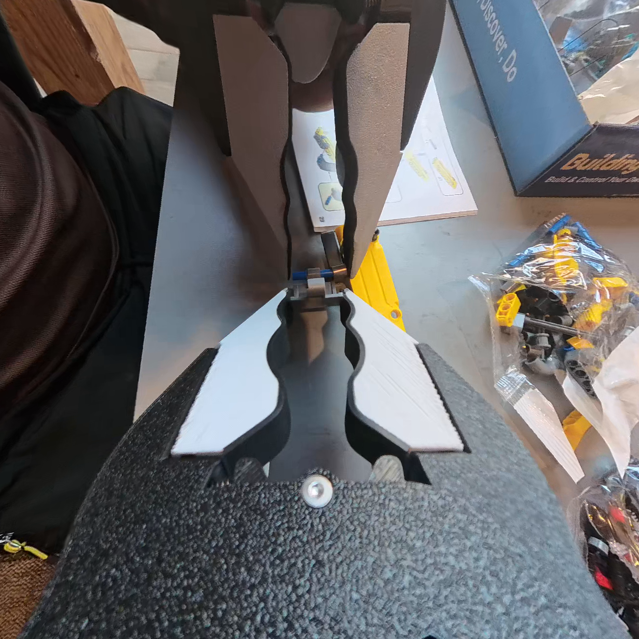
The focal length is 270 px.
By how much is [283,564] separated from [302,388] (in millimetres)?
107

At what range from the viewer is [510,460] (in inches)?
2.40

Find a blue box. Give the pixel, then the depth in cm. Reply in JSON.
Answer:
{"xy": [518, 86], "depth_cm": 20.2}

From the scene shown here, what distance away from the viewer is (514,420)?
6.31 inches

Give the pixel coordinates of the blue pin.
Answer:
(304,275)

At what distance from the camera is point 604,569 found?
5.43 inches

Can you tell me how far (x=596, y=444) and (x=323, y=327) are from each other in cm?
18.0

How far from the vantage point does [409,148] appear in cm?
20.8

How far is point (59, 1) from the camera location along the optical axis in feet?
1.83

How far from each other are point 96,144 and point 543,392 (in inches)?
17.58

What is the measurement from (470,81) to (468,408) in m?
0.31

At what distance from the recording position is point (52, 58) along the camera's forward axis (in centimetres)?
63.4

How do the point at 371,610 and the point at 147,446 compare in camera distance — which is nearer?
the point at 371,610

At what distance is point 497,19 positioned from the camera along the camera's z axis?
21.6 cm

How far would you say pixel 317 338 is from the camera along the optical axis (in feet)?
0.52

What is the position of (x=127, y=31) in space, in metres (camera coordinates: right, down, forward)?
(-0.788, -1.182, 1.101)

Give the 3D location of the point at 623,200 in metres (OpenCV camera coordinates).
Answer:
(0.257, -0.101, 0.227)

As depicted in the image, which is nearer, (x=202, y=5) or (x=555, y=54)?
(x=202, y=5)

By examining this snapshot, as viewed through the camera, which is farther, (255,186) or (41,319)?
(41,319)

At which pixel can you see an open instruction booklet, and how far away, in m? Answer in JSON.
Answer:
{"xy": [432, 166], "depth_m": 0.207}
